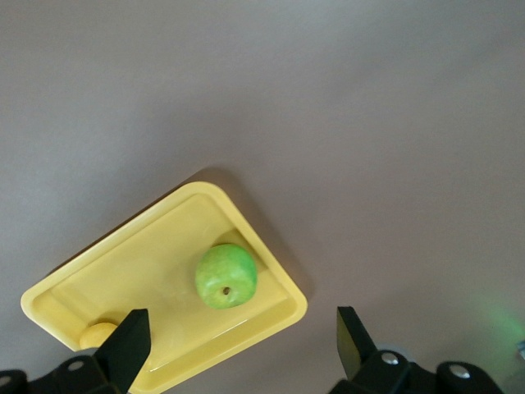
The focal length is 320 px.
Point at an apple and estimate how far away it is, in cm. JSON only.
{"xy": [226, 275], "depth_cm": 38.9}
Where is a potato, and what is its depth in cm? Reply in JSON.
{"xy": [99, 334], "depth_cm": 46.2}
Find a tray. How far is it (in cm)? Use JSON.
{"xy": [275, 270], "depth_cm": 43.5}
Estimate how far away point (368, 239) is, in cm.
45.8
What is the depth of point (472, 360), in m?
0.58
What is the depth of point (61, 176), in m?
0.39
